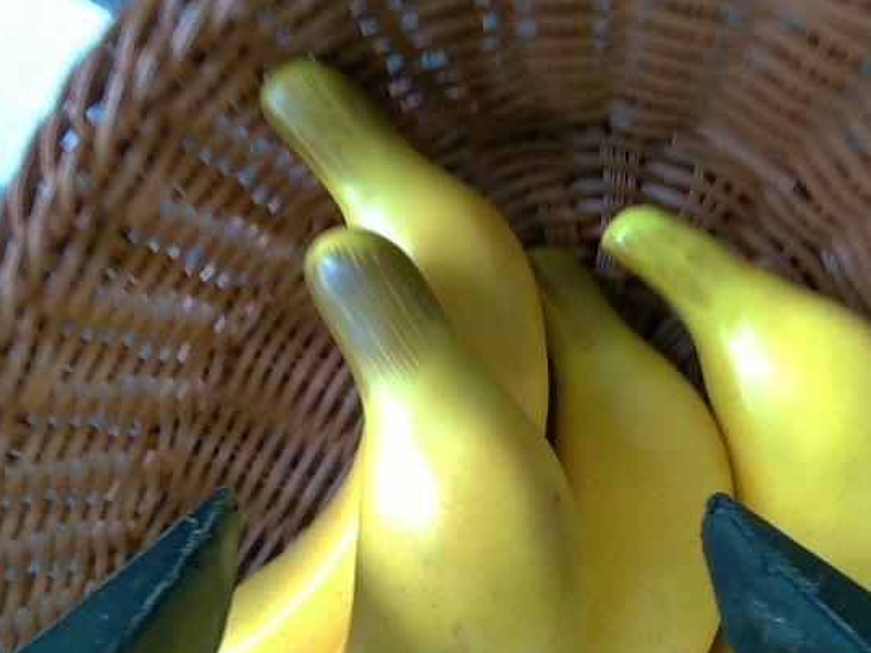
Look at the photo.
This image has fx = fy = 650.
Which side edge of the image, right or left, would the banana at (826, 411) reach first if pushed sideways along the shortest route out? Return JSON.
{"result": "right"}
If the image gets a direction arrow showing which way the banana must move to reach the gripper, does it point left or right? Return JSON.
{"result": "left"}
